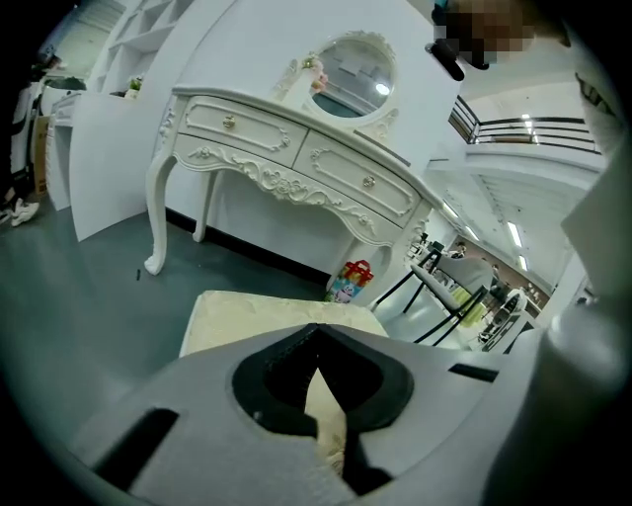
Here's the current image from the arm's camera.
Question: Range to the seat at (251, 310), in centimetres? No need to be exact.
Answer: 18cm

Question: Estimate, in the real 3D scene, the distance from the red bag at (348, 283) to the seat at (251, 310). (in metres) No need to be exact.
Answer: 0.68m

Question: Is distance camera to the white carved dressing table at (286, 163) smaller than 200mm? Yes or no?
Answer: no

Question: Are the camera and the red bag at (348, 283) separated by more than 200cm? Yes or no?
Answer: no

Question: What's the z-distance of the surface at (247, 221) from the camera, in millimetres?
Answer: 833mm

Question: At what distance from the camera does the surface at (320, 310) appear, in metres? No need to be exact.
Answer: 0.24m

